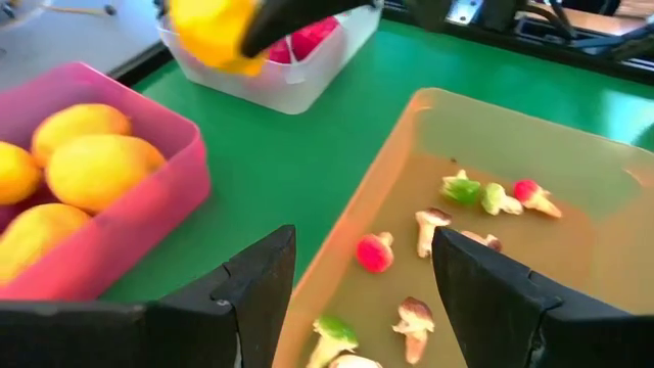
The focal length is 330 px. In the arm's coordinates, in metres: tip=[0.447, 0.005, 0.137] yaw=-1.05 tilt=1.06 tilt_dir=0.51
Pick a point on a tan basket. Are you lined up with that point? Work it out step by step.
Tan basket: at (401, 134)
Spot straight below the gripper: (342, 347)
Error right in the image: about 0.050 m
Error up in the image: about 0.156 m
Image right, in the arm's axes = (cos(yaw), sin(yaw)) = (cos(-1.05), sin(-1.05)) = (0.498, -0.867)
Image up, in the arm's axes = (-sin(yaw), cos(yaw)) = (0.867, 0.498)
Move = error right * image right + error up * image up = 0.050 * (0.498, -0.867) + 0.156 * (0.867, 0.498) = (0.160, 0.034) m
Target = tip + move = (0.447, 0.005) + (0.160, 0.034) = (0.607, 0.039) m
Distance to move = sqrt(0.160^2 + 0.034^2) = 0.164 m
Lined up (within 0.02 m)? 0.164 >= 0.02, so no
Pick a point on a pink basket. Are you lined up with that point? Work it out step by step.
Pink basket: at (165, 194)
Spot straight below the gripper: (342, 347)
Error right in the image: about -0.132 m
Error up in the image: about 0.098 m
Image right, in the arm's axes = (cos(yaw), sin(yaw)) = (cos(-1.05), sin(-1.05)) = (0.498, -0.867)
Image up, in the arm's axes = (-sin(yaw), cos(yaw)) = (0.867, 0.498)
Move = error right * image right + error up * image up = -0.132 * (0.498, -0.867) + 0.098 * (0.867, 0.498) = (0.019, 0.163) m
Target = tip + move = (0.447, 0.005) + (0.019, 0.163) = (0.466, 0.168) m
Distance to move = sqrt(0.019^2 + 0.163^2) = 0.164 m
Lined up (within 0.02 m)? 0.164 >= 0.02, so no
